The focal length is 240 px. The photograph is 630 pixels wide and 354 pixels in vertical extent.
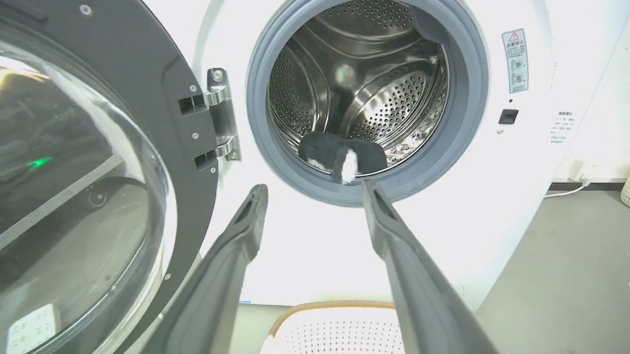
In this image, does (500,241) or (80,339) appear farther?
(500,241)

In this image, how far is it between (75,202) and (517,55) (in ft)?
1.761

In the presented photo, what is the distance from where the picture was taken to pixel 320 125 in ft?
1.761

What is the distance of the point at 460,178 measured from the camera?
0.390 metres

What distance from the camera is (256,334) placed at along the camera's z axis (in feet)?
1.764

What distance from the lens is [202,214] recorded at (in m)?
0.342

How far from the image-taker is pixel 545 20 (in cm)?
26.5

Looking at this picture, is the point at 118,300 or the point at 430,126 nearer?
the point at 118,300

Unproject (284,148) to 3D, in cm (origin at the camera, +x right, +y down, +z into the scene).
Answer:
(-5.2, -4.0, 43.9)

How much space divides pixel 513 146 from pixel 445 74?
0.148 metres

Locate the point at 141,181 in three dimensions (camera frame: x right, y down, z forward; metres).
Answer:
(-0.189, 0.012, 0.260)

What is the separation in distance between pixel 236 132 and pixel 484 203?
1.363 ft

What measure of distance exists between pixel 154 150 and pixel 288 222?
25.4 centimetres

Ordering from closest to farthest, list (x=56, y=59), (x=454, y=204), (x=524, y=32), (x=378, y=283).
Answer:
(x=56, y=59) → (x=524, y=32) → (x=454, y=204) → (x=378, y=283)

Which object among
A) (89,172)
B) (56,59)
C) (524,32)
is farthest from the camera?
(524,32)

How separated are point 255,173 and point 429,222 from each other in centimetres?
32.0

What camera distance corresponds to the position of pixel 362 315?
447mm

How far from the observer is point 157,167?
10.53 inches

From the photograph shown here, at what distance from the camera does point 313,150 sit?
522 mm

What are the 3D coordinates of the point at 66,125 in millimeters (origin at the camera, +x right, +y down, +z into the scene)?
(-212, -39, 197)

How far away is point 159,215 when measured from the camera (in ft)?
0.876

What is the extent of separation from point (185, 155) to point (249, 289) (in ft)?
1.225

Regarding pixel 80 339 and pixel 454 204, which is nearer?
pixel 80 339
